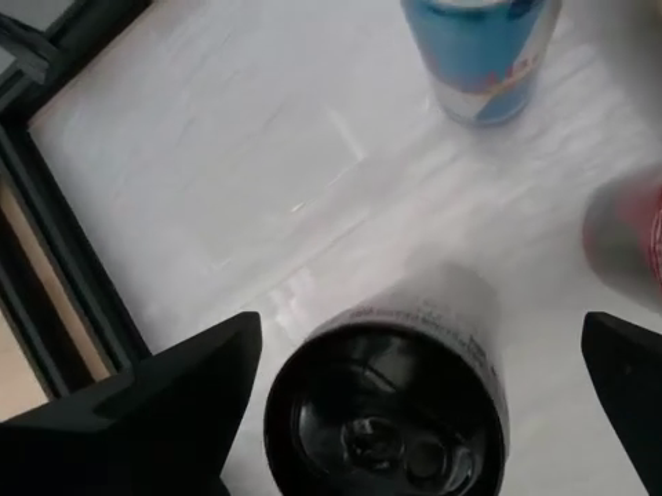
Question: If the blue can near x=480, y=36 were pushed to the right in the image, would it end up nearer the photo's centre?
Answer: No.

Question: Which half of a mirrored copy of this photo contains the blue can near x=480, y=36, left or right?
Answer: Left.

